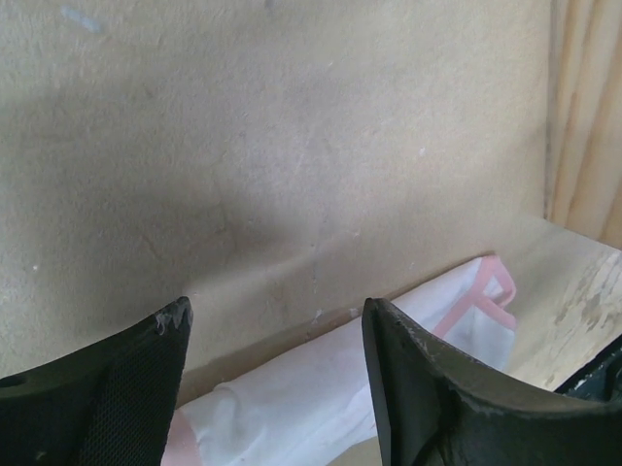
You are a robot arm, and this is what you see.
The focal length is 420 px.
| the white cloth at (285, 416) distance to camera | 176 millimeters. |
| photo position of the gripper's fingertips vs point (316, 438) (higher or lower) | Higher. |
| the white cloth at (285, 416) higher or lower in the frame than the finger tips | Lower. |
